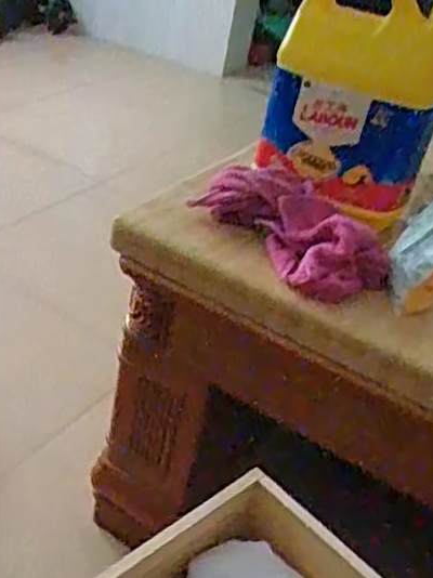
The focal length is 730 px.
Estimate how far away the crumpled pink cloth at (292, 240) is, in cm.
88.0
